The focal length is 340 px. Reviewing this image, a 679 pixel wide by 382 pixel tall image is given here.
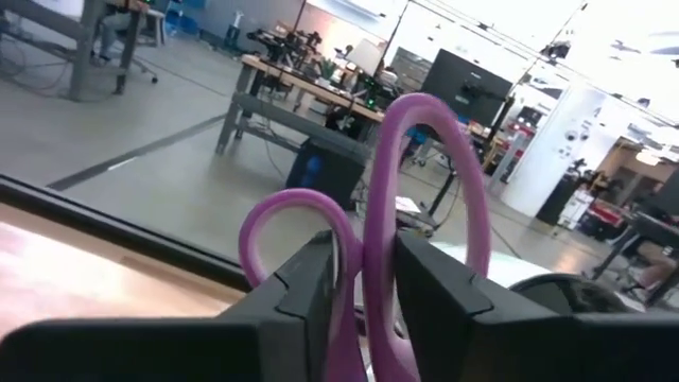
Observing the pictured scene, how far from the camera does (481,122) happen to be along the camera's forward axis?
111.41 inches

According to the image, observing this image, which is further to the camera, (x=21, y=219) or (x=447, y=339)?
(x=21, y=219)

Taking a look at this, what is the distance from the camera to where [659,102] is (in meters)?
4.137

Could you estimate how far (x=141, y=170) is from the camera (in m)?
1.943

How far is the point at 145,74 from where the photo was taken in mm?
3497

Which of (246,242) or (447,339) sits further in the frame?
(246,242)

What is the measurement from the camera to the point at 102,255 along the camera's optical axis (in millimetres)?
321

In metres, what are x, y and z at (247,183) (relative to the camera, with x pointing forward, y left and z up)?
(2.394, 0.638, 0.060)

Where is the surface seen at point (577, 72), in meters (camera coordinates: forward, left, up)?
(4.168, -2.911, 1.454)

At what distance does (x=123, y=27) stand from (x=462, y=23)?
11.541ft

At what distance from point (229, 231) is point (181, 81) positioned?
2.703 m

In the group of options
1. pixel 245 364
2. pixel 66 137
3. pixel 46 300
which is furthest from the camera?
pixel 66 137

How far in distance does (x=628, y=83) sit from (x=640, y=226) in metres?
1.902

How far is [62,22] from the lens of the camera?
235.2cm

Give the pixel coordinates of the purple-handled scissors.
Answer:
(408,202)

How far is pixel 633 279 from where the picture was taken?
345.8 centimetres

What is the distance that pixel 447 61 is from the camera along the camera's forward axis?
9.369 feet

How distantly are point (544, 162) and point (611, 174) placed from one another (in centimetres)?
89.8
